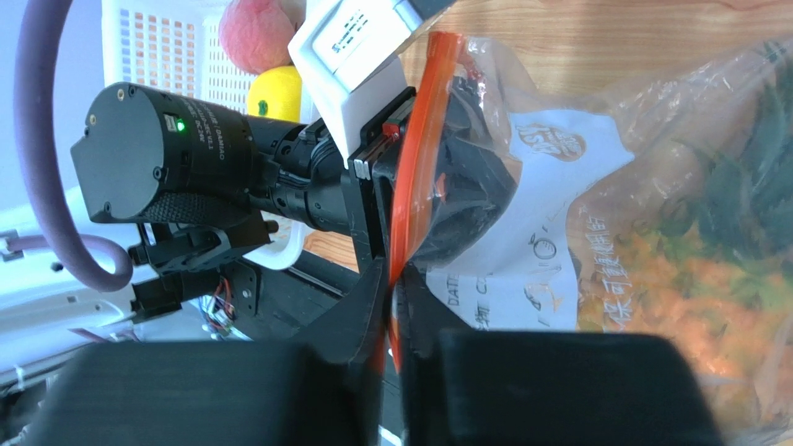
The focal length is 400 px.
the yellow fruit forward distance from tips along the approach axis - 23 cm
L/R of the yellow fruit w.r.t. gripper - left
